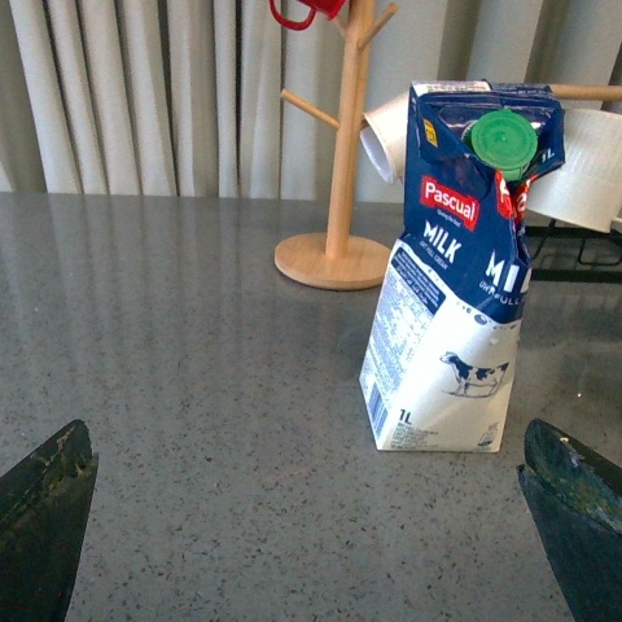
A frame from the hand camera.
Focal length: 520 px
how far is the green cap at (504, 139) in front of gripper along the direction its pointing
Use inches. Approximately 6.4 inches.
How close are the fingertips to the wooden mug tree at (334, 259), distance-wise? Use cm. Distance is 43.8 centimetres.
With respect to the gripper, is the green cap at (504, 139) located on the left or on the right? Should be right.
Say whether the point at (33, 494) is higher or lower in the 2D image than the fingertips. In the 2D image, the point at (33, 494) appears lower than the fingertips.
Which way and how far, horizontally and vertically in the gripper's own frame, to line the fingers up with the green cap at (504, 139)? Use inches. Move 4.1 inches right and 1.0 inches up.
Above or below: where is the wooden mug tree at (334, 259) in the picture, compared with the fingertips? In the picture, the wooden mug tree at (334, 259) is above the fingertips.
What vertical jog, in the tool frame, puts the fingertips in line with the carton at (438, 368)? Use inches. Move 3.3 inches down.
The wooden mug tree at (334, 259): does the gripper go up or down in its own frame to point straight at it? Shift down.
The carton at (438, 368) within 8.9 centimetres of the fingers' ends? no
